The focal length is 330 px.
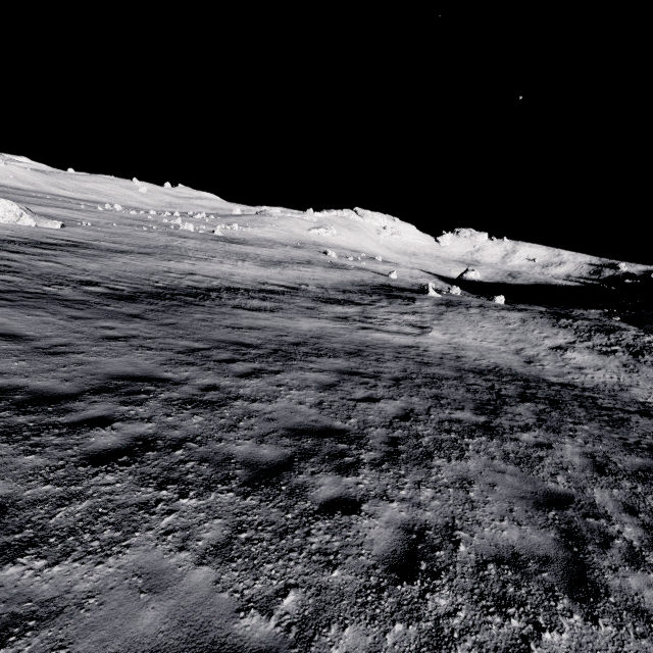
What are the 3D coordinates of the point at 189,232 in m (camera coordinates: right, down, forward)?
(-25.97, -17.86, 61.78)

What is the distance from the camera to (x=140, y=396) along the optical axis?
6340 millimetres

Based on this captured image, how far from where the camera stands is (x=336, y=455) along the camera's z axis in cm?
564

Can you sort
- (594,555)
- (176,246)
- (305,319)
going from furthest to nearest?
(176,246), (305,319), (594,555)

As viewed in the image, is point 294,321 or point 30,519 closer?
point 30,519

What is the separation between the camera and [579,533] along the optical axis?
4867 mm

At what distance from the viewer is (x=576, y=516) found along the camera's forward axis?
17.2ft

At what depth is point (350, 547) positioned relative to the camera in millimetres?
3816

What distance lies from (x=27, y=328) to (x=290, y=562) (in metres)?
9.52

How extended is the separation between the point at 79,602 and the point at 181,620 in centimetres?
87

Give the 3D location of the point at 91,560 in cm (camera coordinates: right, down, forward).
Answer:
(-223, 222, 309)

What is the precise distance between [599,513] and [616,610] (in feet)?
7.11

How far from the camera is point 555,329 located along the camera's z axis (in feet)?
77.2

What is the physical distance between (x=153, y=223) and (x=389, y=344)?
63.8 m

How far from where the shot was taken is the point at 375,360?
12359mm

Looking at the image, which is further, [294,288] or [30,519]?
[294,288]

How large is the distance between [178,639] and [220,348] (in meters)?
8.13

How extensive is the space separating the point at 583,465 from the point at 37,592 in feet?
29.7

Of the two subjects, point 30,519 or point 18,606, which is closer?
point 18,606

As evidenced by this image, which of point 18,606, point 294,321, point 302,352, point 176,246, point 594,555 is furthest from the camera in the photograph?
point 176,246

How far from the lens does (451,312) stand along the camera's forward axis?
85.6ft

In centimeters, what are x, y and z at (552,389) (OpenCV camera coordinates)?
(914, 254, 1320)

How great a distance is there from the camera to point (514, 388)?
12.3 meters
